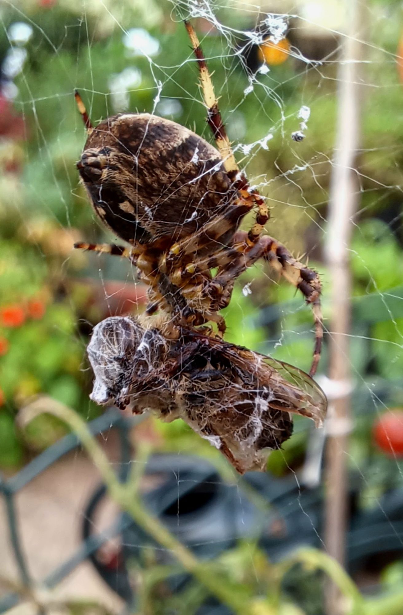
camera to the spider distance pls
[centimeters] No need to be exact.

4 cm from the camera.

